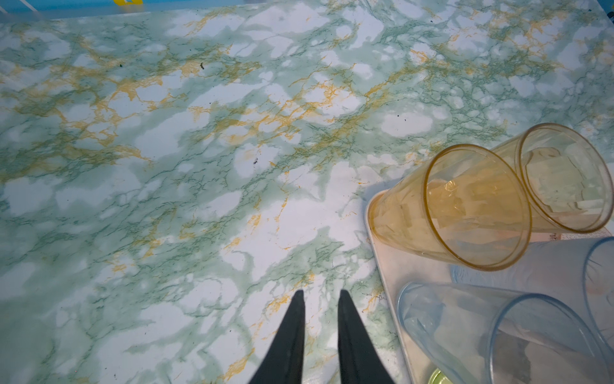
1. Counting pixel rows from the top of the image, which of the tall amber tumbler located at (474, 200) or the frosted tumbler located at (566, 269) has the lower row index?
the tall amber tumbler
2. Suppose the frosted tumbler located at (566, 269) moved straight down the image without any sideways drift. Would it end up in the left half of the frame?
no
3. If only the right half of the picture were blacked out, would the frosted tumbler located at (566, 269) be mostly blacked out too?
yes
